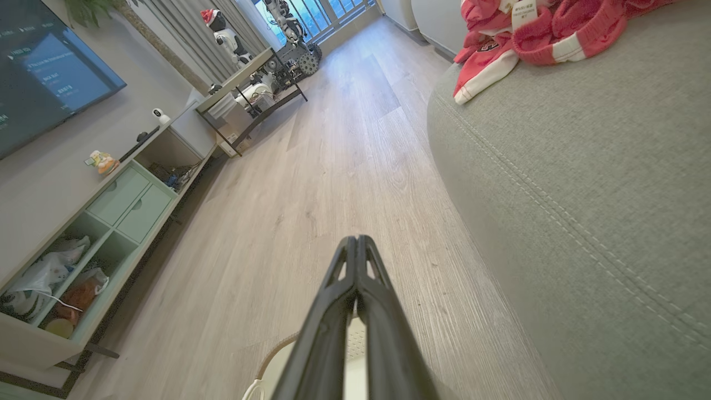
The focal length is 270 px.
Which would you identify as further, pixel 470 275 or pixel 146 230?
pixel 146 230

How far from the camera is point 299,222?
108.8 centimetres

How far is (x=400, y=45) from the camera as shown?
6.393ft

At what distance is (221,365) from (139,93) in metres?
2.50

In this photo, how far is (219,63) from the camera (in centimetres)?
317.9

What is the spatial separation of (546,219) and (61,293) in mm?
1753

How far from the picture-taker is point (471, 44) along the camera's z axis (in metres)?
0.36

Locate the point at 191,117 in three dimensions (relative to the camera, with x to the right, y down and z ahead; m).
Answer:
(-1.279, -0.649, 2.157)

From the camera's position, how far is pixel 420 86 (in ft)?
4.34

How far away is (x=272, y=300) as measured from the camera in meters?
0.86

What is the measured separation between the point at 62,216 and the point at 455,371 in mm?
2078

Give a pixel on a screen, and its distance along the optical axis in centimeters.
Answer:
[45,73], 167.4 centimeters

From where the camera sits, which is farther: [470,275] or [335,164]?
[335,164]

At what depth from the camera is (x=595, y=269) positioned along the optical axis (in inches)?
6.56

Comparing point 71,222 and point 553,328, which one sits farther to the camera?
point 71,222

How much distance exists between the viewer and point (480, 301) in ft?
1.73

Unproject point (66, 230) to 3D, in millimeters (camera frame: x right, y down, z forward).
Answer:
(-1403, 148, 1309)

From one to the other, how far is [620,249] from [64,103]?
8.581 feet
